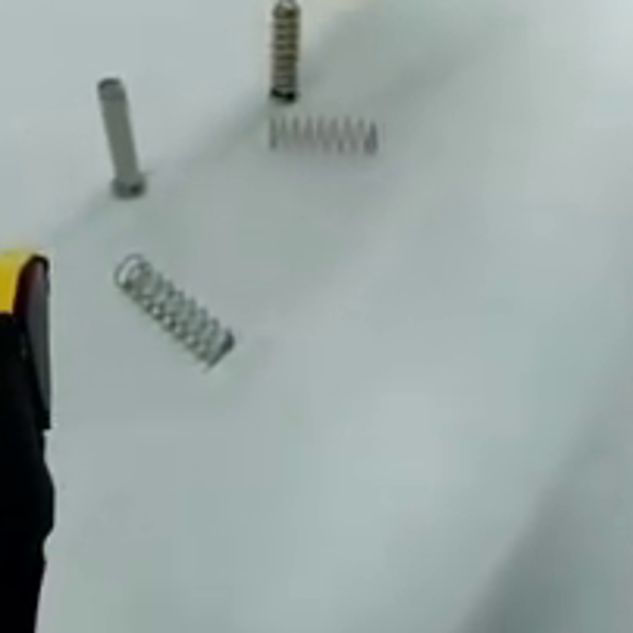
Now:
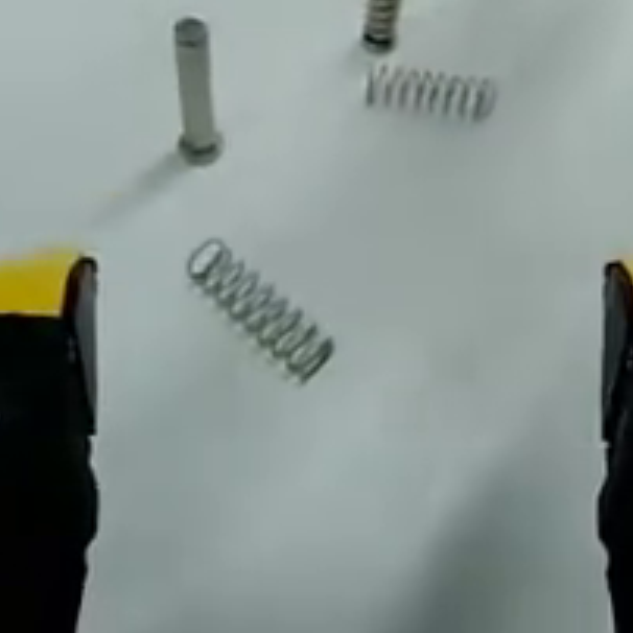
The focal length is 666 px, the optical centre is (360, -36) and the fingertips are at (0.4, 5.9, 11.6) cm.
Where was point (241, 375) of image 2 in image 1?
[162, 364]
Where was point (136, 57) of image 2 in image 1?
[74, 113]
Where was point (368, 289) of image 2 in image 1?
[274, 296]
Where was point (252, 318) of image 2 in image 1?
[167, 317]
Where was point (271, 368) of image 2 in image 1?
[184, 357]
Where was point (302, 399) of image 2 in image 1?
[211, 382]
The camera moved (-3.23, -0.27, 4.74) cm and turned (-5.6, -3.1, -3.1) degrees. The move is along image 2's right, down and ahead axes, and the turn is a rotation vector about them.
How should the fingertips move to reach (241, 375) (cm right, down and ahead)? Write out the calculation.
Match in image 1: (162, 364)
Lens distortion: too large to triangulate
Depth ~ 16.4 cm
Right of the camera ~ -3.4 cm
Down from the camera ~ 11.9 cm
Offset = (right, down, depth) - fingertips = (-3.4, 11.9, 16.4) - (0.4, 5.9, 11.6) = (-3.8, 6.0, 4.8) cm
Between the fingers? no
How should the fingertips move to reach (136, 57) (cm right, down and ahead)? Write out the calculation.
Match in image 1: (74, 113)
Lens distortion: too large to triangulate
Depth ~ 27.8 cm
Right of the camera ~ -9.8 cm
Down from the camera ~ 4.1 cm
Offset = (right, down, depth) - fingertips = (-9.8, 4.1, 27.8) - (0.4, 5.9, 11.6) = (-10.2, -1.8, 16.2) cm
Between the fingers? no
